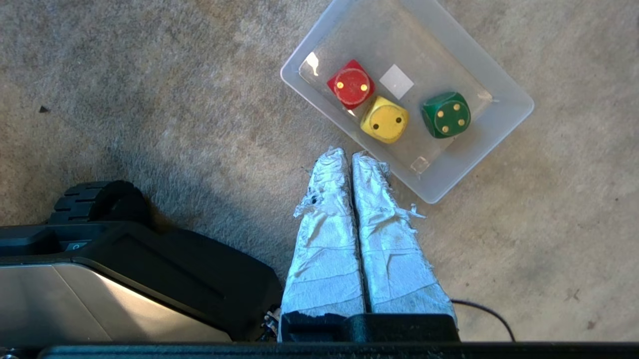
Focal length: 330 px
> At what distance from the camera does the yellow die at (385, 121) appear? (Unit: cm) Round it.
41 centimeters
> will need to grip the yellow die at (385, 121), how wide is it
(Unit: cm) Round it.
5 centimeters
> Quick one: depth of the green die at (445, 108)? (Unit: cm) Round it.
41 centimeters
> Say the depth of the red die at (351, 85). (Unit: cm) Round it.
40 centimeters
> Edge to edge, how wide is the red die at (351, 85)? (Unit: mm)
46 millimeters
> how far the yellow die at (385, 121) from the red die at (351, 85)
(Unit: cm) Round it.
6 centimeters
